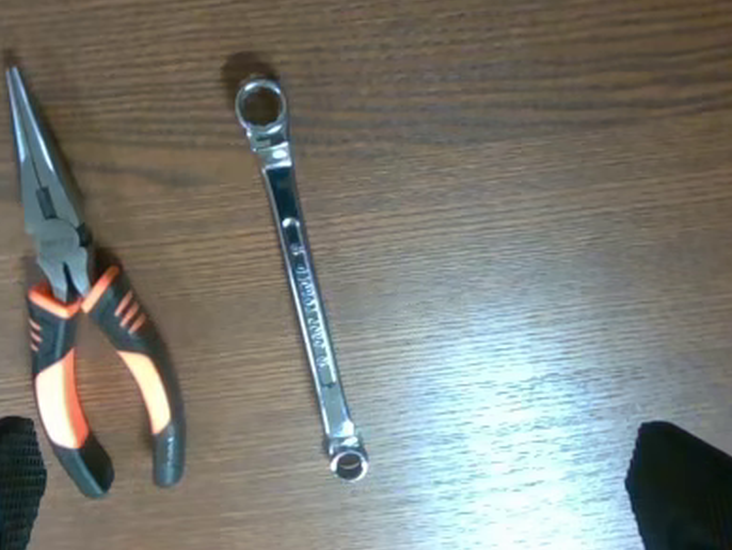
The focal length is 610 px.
Q1. Which way should the handle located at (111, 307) slide to get closer to the centre of the photo, right or left?
A1. right

Q2. Which direction, left or right, would the handle travel in this view if relocated to the gripper's other side?
A2. right

